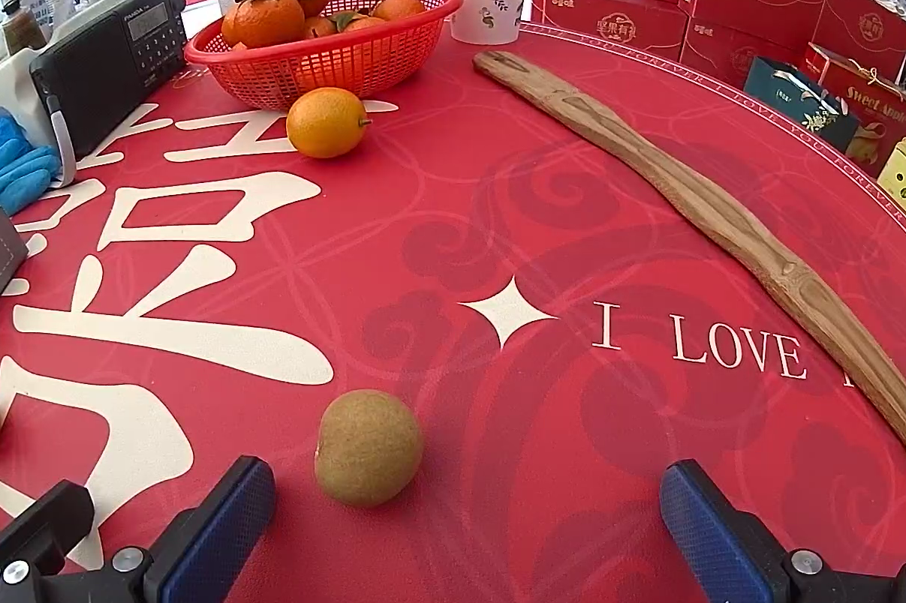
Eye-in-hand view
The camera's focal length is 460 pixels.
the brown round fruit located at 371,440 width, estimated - 2.3 cm.
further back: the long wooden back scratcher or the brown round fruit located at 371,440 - The long wooden back scratcher.
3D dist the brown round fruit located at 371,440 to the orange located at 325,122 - 14.2 cm.
